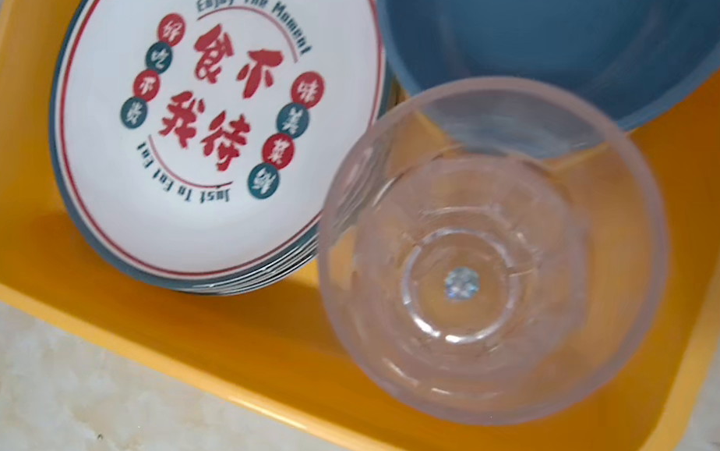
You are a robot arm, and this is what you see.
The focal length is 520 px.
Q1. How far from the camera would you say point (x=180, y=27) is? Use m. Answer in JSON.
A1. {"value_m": 0.31}

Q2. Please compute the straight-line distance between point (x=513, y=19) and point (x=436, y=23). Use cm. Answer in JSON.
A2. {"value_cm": 3}

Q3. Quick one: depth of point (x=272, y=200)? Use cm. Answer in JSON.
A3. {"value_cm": 27}

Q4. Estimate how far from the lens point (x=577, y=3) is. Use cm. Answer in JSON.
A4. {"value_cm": 23}

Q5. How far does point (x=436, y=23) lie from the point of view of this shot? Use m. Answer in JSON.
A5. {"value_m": 0.23}

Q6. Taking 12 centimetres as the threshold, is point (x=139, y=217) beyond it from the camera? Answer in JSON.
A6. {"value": true}

